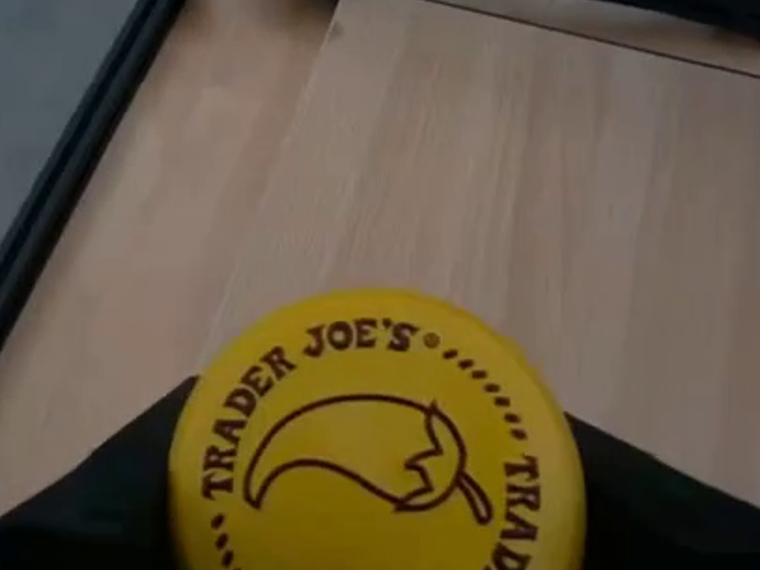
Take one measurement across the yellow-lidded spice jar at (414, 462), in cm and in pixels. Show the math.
Physical span ~ 4.8 cm
Edges: (168, 462), (579, 462)
Span in the image = 579 - 168 = 411 px
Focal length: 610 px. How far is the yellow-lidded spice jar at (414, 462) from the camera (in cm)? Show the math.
Distance = focal length * physical span / span in the image = 610 * 4.8 / 411 = 7.1 cm
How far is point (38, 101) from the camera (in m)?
1.354
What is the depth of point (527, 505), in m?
0.066
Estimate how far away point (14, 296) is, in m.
0.352
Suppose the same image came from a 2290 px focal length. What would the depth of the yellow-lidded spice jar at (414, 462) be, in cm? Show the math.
Distance = focal length * physical span / span in the image = 2290 * 4.8 / 411 = 26.7 cm
